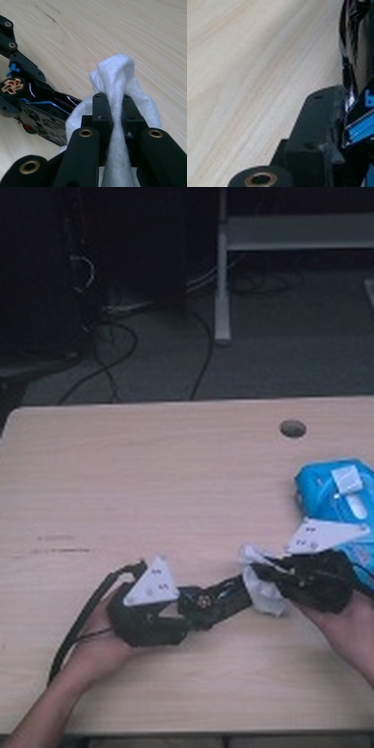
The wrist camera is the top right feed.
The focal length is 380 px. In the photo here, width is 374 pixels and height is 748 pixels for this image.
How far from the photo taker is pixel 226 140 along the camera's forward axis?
161mm

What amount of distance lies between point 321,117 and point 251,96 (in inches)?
3.65

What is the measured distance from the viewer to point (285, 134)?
157 mm

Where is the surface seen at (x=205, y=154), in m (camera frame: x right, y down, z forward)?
(-0.028, 0.024, 0.159)

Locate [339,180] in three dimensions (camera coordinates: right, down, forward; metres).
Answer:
(0.012, 0.018, 0.077)

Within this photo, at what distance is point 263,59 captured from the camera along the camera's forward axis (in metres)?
0.184

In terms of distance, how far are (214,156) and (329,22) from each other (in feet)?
0.276

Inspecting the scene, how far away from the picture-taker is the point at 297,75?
174 millimetres

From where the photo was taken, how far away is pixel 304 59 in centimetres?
17.9

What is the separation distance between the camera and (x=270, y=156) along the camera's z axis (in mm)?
152

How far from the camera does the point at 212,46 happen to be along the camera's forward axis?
0.196 metres

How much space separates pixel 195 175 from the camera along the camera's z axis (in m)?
0.154

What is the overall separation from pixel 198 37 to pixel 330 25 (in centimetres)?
6.5

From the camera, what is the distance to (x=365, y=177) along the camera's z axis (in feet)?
0.267

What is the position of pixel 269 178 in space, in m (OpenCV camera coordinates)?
(-0.002, 0.015, 0.070)
